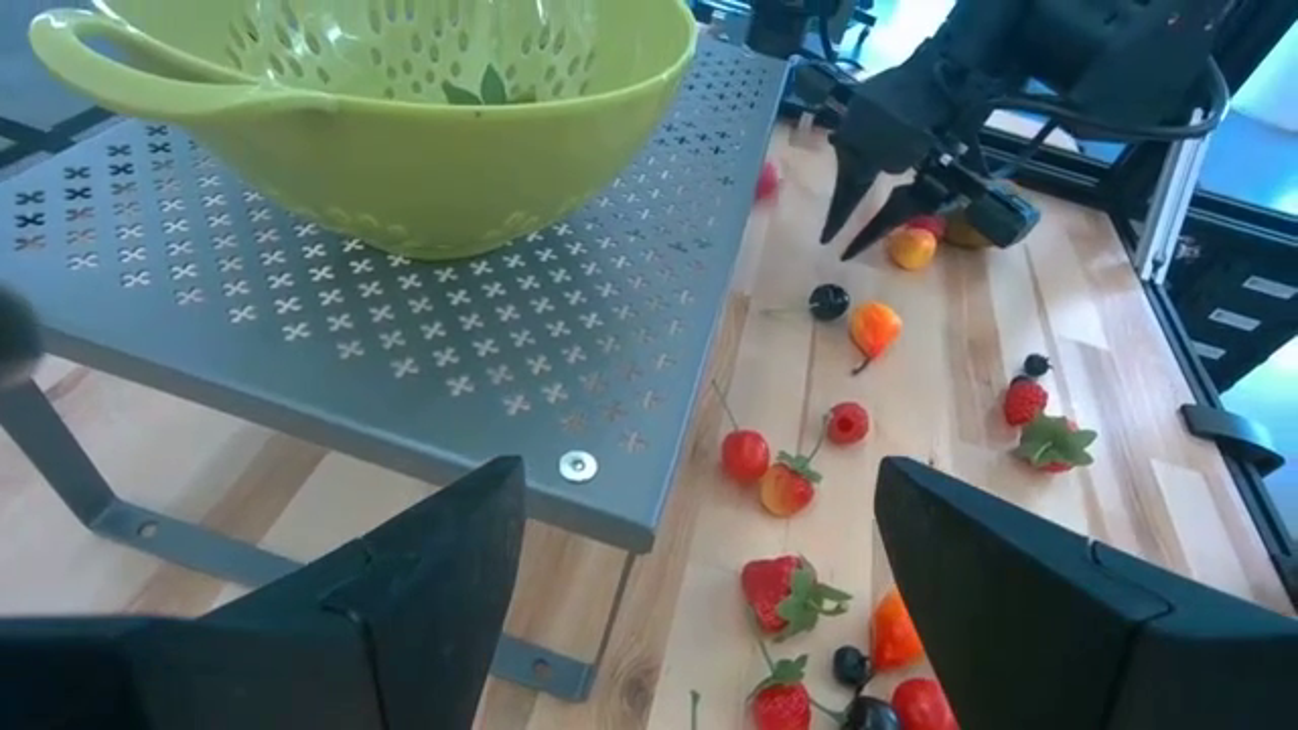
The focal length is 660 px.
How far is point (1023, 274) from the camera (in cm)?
52.6
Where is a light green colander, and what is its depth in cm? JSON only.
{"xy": [430, 120], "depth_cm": 12.5}
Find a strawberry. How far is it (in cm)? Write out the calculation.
Position in the image: (791, 599)
Edges: (779, 557), (811, 627)
Span in pixels = sqrt((811 - 779)**2 + (627 - 557)**2) = 77 px
Physical span ~ 3.1 cm
Distance = focal length * physical span / span in pixels = 660 * 3.1 / 77 = 26.6 cm
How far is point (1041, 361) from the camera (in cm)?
43.9
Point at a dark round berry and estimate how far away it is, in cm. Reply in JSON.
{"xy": [826, 301], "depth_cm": 43.4}
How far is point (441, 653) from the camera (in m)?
0.07
